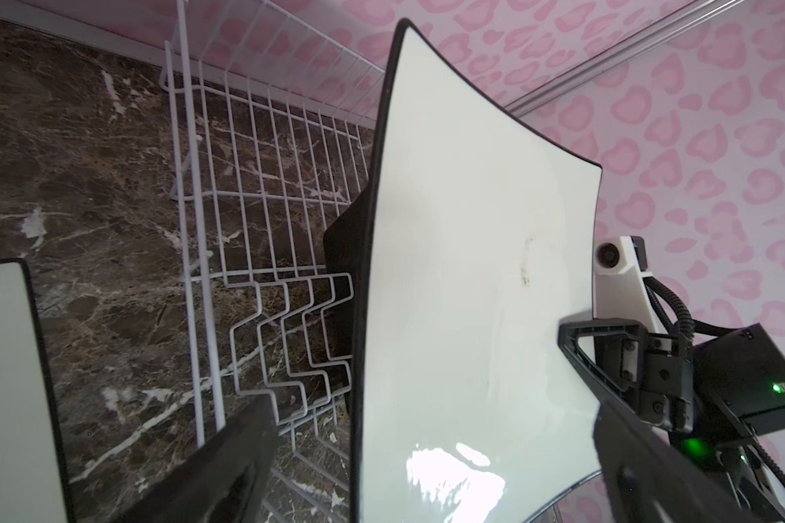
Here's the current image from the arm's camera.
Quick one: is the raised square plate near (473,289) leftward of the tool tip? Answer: No.
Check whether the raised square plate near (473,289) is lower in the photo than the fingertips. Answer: No.
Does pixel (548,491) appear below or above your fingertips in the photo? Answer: Below.
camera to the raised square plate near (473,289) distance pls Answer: 17.0 cm.
